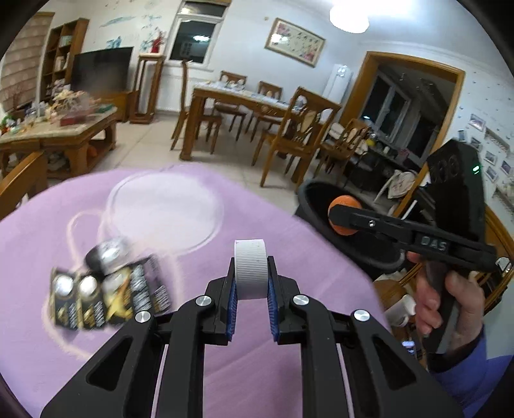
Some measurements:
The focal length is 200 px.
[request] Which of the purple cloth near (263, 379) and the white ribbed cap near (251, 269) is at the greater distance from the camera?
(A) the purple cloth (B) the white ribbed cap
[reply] (A)
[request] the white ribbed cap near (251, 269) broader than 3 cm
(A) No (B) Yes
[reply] (A)
